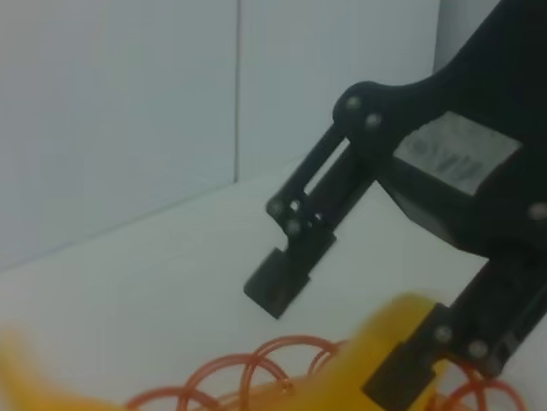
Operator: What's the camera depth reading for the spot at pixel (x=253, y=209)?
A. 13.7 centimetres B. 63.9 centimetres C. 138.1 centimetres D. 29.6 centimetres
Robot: B
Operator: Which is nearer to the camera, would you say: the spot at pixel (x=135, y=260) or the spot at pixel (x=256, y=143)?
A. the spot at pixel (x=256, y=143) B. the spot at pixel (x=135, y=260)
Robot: B
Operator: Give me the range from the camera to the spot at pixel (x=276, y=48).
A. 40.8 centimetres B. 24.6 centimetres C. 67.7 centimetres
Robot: C
